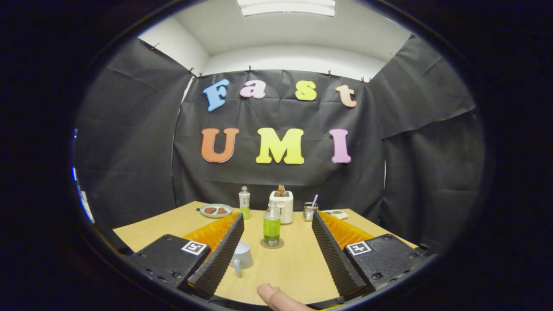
i need the depth for the cup at (x=242, y=256)
Use cm.
About 26.5 cm

camera to the plate at (x=215, y=211) distance pls
Use cm.
About 69.5 cm

From this vantage point, how far off is the round coaster at (x=272, y=244) in cm?
About 42.7 cm

Please report the distance between the lens and the white toaster at (x=283, y=206). Use cm.
About 64.4 cm

